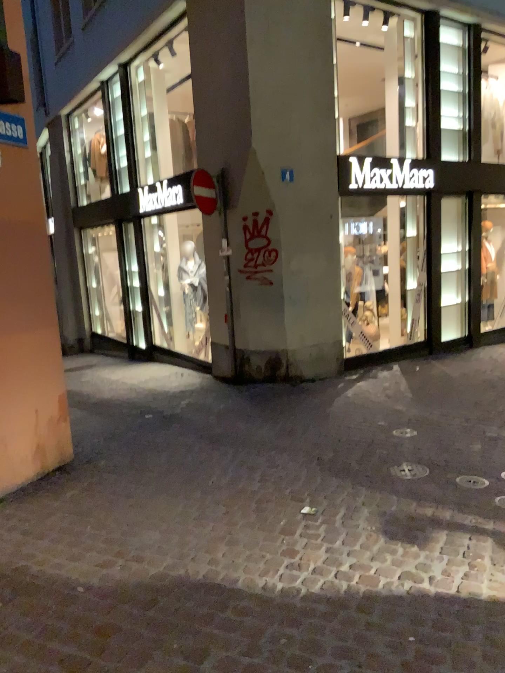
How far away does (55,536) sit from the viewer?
3.03 meters

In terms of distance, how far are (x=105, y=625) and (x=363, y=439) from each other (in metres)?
2.83

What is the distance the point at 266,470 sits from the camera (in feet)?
13.2

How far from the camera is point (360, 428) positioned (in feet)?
16.2

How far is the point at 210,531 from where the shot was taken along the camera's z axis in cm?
308

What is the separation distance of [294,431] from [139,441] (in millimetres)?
1337

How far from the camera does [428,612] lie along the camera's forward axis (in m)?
2.30

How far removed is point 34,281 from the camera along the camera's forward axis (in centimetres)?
396

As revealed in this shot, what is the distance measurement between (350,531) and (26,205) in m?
2.99

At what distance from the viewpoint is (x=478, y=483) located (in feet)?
11.9

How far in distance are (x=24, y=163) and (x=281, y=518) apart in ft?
9.46

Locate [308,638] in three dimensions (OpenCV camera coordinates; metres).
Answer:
(0.22, 1.20, 2.17)

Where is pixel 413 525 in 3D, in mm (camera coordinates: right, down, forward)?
(887, 1080, 3074)

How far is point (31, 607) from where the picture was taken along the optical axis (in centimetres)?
240

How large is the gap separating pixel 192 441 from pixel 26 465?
1.33m

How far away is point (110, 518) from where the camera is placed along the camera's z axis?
3.25 meters

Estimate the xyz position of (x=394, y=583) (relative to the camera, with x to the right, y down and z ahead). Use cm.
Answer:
(64, 114, 252)

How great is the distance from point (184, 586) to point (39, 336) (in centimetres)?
219
